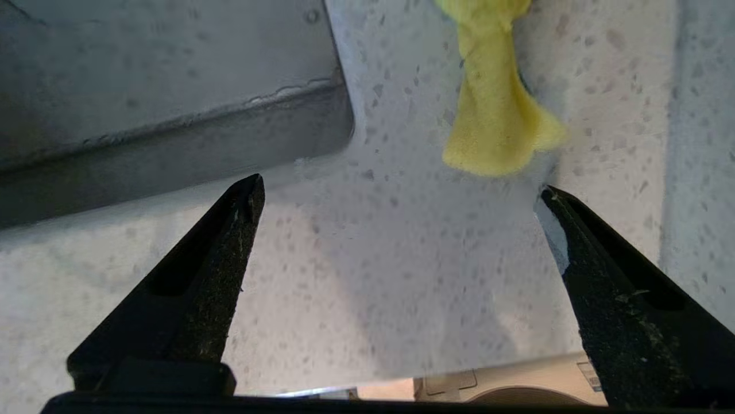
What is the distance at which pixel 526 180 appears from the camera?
12.4 centimetres

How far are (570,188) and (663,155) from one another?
0.03 meters

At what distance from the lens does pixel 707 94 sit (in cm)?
10.3

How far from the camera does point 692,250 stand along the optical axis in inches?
4.81

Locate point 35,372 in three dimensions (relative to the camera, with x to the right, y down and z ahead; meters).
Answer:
(-0.151, 0.074, 0.166)

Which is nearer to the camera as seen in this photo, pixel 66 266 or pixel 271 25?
pixel 66 266

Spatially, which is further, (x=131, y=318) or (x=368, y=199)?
(x=368, y=199)

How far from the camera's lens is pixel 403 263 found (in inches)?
5.44

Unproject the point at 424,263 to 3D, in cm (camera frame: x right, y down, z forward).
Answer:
(2.0, 2.0, 13.8)

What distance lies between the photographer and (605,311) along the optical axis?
3.20 inches

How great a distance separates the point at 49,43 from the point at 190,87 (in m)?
0.13

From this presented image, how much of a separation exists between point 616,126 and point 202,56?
1.032 feet

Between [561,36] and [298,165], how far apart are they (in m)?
0.09

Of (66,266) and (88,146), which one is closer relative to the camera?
(66,266)

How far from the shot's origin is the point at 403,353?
154 mm

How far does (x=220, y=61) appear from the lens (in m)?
0.32

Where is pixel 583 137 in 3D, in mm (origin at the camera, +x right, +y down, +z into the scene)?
(69, -23, 118)

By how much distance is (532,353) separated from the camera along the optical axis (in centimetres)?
15.2

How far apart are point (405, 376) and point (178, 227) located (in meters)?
0.11

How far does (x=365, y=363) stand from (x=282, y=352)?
0.04m

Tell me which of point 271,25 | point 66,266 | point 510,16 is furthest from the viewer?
point 271,25

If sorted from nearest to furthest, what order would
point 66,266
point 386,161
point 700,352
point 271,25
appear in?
point 700,352 → point 386,161 → point 66,266 → point 271,25

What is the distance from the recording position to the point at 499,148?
11.4cm
